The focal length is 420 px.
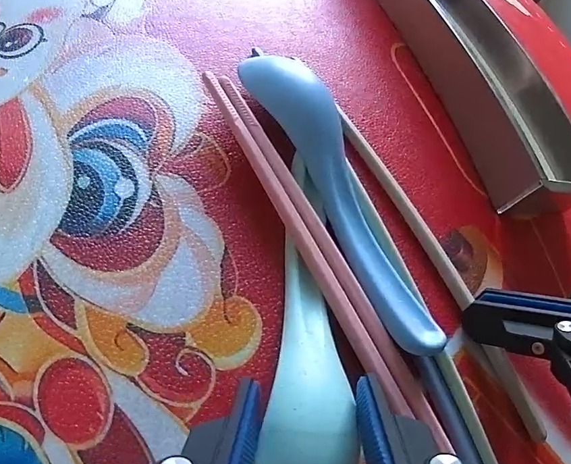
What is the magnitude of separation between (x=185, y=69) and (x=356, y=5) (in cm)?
15.9

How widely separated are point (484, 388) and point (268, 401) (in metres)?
0.102

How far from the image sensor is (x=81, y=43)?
17.2 centimetres

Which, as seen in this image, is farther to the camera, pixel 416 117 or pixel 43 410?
pixel 416 117

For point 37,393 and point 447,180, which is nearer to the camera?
point 37,393

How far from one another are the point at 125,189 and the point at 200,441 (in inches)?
3.78

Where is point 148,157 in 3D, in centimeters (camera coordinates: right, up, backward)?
(-5.3, 3.0, -15.5)

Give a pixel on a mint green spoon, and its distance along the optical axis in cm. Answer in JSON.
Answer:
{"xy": [304, 450], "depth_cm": 10.5}

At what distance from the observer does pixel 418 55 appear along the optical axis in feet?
0.838

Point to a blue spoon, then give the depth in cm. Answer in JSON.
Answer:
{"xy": [347, 192], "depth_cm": 16.0}

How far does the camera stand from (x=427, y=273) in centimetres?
17.5

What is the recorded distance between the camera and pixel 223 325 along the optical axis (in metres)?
0.135

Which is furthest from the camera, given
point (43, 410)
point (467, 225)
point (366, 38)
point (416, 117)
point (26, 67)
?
point (366, 38)

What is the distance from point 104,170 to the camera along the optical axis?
0.146m

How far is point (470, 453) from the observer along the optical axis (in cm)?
13.3

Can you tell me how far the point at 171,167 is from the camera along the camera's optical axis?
15.6 cm

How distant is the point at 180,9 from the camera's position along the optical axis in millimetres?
205

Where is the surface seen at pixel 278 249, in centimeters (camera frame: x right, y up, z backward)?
(-0.3, -0.6, -15.5)

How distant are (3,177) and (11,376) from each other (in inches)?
2.90
